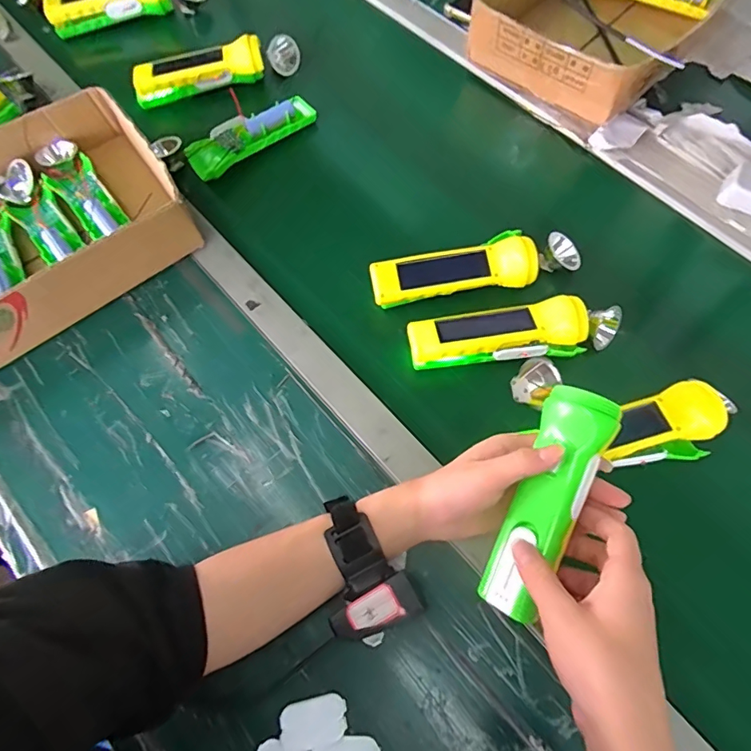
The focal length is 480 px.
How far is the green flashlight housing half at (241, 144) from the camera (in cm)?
58.7
